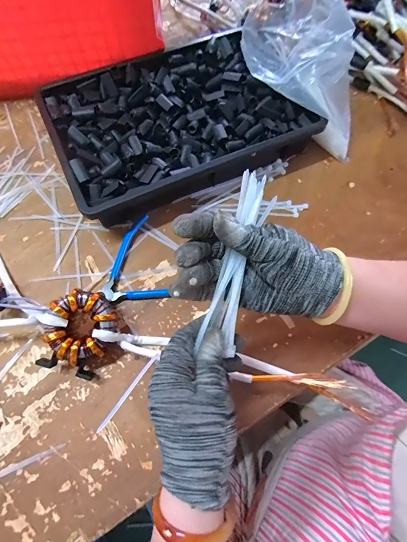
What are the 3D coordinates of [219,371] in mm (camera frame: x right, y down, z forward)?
(12, 78, 231)

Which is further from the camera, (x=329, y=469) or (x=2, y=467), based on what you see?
(x=2, y=467)

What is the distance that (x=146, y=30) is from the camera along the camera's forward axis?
443 mm

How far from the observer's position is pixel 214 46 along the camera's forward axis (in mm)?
472

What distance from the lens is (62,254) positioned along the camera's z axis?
1.347ft

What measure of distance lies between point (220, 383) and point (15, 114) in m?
0.551

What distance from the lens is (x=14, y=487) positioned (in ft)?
1.024

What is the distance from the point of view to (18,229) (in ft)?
1.387

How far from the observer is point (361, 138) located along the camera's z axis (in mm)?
497

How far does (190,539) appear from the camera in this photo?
0.664ft

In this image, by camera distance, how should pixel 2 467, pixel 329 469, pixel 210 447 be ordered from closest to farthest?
pixel 210 447 < pixel 329 469 < pixel 2 467

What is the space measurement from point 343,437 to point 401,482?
111 mm

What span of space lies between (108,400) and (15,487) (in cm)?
12.0

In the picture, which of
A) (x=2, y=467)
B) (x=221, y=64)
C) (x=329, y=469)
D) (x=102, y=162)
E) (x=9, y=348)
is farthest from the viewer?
(x=221, y=64)

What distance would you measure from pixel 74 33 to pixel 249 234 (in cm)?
44.2

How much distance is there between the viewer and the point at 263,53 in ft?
1.528

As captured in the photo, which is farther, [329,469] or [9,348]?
[9,348]

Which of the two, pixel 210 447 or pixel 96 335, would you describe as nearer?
pixel 210 447

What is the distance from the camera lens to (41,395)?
34.8 centimetres

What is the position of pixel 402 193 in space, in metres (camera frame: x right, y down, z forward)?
(0.308, -0.119, 0.459)

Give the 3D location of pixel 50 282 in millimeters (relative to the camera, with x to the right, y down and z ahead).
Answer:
(-202, 15, 394)

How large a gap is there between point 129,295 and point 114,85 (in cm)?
32.5

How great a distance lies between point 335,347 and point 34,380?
14.62 inches
